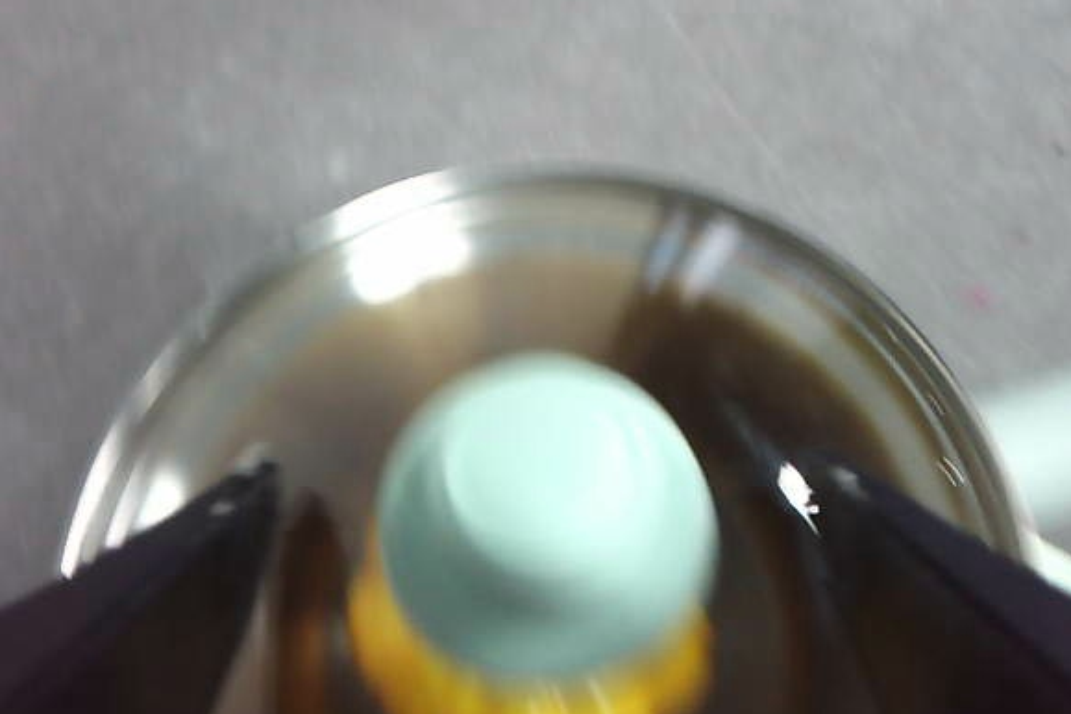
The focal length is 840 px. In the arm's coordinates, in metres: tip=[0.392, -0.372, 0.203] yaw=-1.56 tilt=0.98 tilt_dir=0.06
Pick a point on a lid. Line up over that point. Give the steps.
Lid: pixel (492, 278)
Spot straight below the gripper: (551, 482)
Gap right in the picture ≈ -0.014 m
Gap up in the picture ≈ 0.060 m
Picture right, in the arm's axes = (cos(yaw), sin(yaw)) = (cos(-1.56), sin(-1.56)) = (0.011, -1.000)
Picture up, in the arm's axes = (-sin(yaw), cos(yaw)) = (1.000, 0.011)
Move = gap right × picture right + gap up × picture up = -0.014 × (0.011, -1.000) + 0.060 × (1.000, 0.011) = (0.060, 0.015) m
New position = tip + move = (0.392, -0.372) + (0.060, 0.015) = (0.452, -0.357) m
Length of the move = √(0.060² + 0.015²) = 0.062 m
Lined up before moving (within 0.02 m)? 0.062 ≥ 0.02, so no
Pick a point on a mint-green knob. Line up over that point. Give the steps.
Mint-green knob: pixel (546, 511)
Spot straight below the gripper: (551, 482)
Gap right in the picture ≈ 0.001 m
Gap up in the picture ≈ -0.011 m
Picture right, in the arm's axes = (cos(yaw), sin(yaw)) = (cos(-1.56), sin(-1.56)) = (0.011, -1.000)
Picture up, in the arm's axes = (-sin(yaw), cos(yaw)) = (1.000, 0.011)
Move = gap right × picture right + gap up × picture up = 0.001 × (0.011, -1.000) + (-0.011) × (1.000, 0.011) = (-0.011, -0.001) m
New position = tip + move = (0.392, -0.372) + (-0.011, -0.001) = (0.381, -0.373) m
Length of the move = √((-0.011)² + (-0.001)²) = 0.011 m
Lined up before moving (within 0.02 m)? 0.011 < 0.02, so yes
